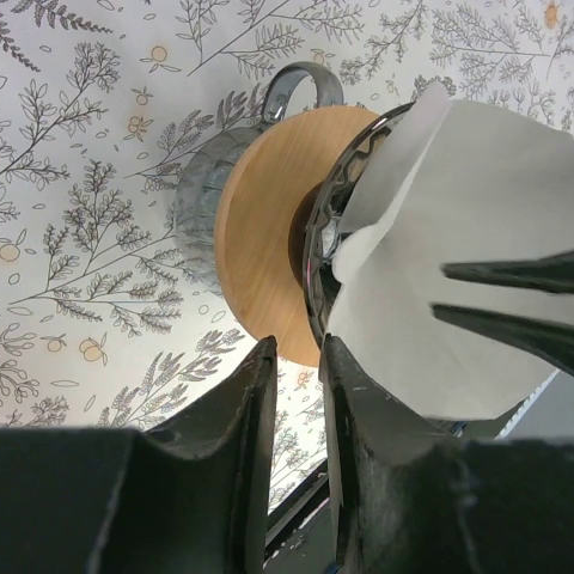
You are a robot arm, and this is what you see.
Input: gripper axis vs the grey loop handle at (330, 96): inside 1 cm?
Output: no
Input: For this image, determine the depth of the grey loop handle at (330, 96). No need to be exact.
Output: 23 cm
